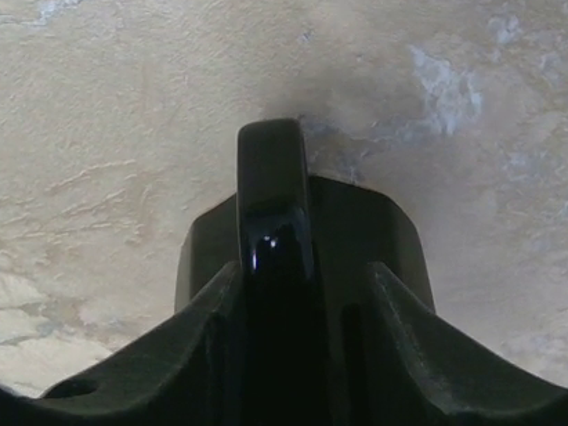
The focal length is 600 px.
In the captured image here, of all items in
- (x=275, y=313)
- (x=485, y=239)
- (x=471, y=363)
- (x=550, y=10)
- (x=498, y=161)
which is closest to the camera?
(x=471, y=363)

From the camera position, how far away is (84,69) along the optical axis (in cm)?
15.8

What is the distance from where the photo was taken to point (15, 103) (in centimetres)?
16.5

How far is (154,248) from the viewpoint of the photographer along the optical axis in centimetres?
20.6

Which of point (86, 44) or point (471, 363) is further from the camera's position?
point (86, 44)

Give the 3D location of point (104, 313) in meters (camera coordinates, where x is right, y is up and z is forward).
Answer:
(-0.068, -0.038, 0.231)

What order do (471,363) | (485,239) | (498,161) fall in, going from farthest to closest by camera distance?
(485,239), (498,161), (471,363)

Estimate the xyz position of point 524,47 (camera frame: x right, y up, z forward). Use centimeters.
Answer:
(6.4, 4.4, 15.5)

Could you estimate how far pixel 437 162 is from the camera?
18.3cm

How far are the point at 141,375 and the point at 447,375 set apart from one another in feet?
0.129

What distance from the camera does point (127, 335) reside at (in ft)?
0.775

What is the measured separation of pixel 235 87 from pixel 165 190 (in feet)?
0.143

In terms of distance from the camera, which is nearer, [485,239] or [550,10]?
[550,10]

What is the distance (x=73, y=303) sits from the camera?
0.226 metres

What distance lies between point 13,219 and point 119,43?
0.250ft

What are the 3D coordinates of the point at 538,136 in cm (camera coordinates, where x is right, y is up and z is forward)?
(7.6, 2.3, 17.6)

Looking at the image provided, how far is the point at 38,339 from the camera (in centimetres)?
24.1

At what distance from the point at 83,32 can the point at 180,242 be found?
7.8 centimetres

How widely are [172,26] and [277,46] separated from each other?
2.7 cm

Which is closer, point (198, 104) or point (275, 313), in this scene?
point (275, 313)

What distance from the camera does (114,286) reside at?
220 mm

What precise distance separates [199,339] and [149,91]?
91 mm

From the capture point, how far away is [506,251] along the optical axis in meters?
0.212
